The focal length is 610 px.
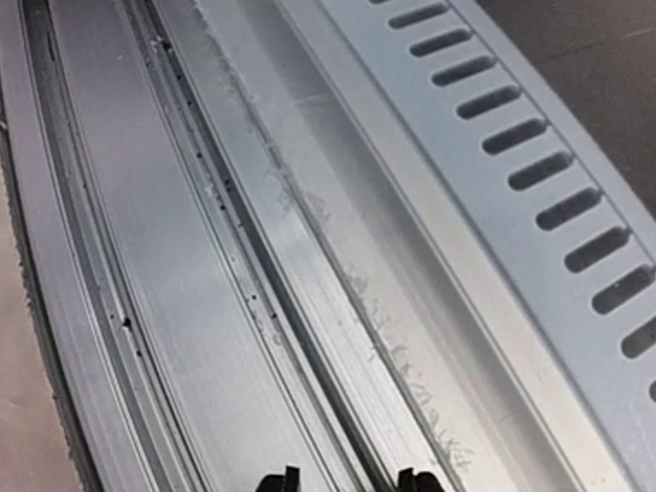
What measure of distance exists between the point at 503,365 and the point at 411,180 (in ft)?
0.144

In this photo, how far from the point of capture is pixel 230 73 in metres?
0.145

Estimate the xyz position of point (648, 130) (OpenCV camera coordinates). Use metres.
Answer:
(0.080, -0.028, 0.135)

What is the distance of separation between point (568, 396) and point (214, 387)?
6.7 cm

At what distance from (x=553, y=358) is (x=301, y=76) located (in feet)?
0.282

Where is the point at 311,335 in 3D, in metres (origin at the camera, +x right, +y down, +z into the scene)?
(-0.003, 0.017, 0.117)

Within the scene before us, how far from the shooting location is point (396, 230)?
0.409 ft

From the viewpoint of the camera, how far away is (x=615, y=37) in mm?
150

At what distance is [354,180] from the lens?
0.130 meters

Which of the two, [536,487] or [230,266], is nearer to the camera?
[536,487]

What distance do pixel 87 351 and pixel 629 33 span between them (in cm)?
16.0

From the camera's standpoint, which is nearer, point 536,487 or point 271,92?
point 536,487

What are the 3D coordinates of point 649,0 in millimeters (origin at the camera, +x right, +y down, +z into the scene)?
(98, -73, 157)

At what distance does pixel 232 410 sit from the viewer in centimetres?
11.0

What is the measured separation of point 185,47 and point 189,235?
5.5 centimetres

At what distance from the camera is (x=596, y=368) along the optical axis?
111mm

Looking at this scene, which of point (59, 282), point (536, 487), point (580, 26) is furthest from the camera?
point (580, 26)

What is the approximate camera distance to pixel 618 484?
101 millimetres

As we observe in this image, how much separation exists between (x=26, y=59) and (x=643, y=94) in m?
0.167

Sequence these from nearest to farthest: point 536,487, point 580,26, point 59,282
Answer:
point 536,487 < point 59,282 < point 580,26

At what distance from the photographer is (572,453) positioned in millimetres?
104

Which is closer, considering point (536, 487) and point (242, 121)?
point (536, 487)

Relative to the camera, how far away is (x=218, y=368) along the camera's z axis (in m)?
0.114
